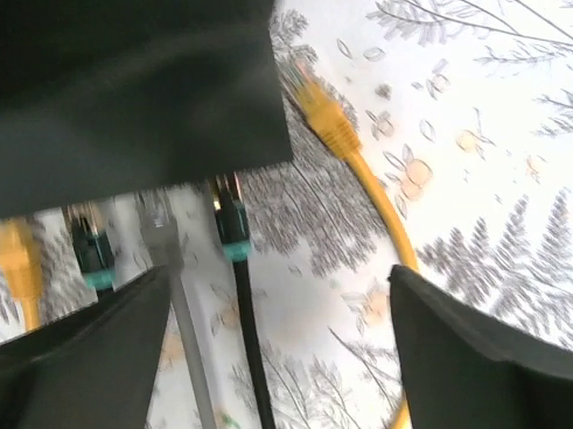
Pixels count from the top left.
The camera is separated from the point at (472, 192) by 19.7 cm.
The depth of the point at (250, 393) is 21.2 cm.
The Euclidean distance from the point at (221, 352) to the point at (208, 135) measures 10.0 cm.
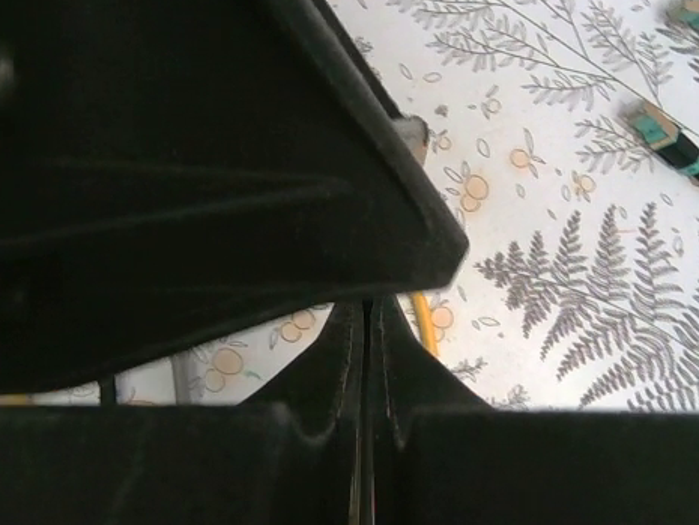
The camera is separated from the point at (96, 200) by 6.8 cm.
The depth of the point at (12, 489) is 3.3 cm.
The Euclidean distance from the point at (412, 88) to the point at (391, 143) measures 18.3 cm.
